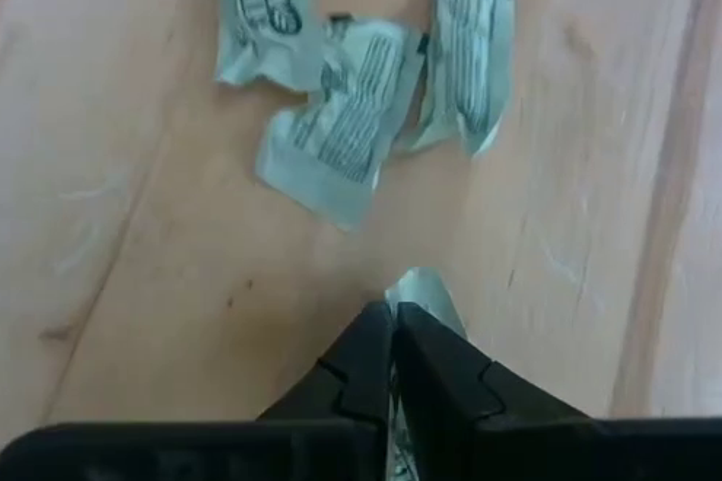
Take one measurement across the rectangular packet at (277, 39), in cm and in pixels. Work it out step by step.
Real span: about 2.5 cm
Edges: (219, 39), (323, 39)
Span in the image = 323 - 219 = 104 px
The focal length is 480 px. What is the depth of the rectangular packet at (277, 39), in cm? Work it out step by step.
Depth = focal length * real span / span in the image = 480 * 2.5 / 104 = 11.5 cm
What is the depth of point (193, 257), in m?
0.113
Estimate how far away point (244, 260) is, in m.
0.115
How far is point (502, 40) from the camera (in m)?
0.123
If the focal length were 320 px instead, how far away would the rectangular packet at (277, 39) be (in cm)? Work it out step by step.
Depth = focal length * real span / span in the image = 320 * 2.5 / 104 = 7.7 cm
